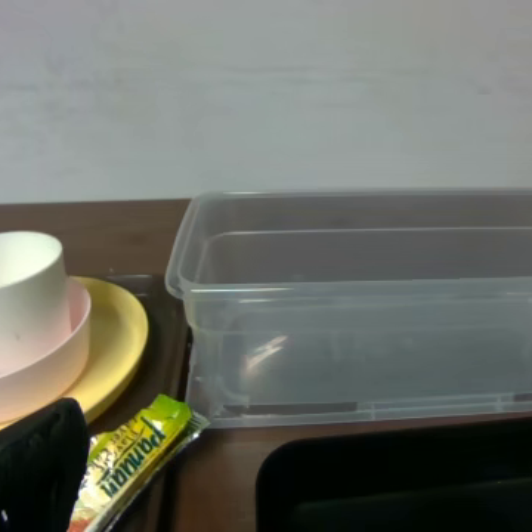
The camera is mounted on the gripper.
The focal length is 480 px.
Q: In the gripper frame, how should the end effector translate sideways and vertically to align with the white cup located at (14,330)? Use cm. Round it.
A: left: 18 cm; down: 9 cm
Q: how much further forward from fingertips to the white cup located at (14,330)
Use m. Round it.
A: 0.17 m
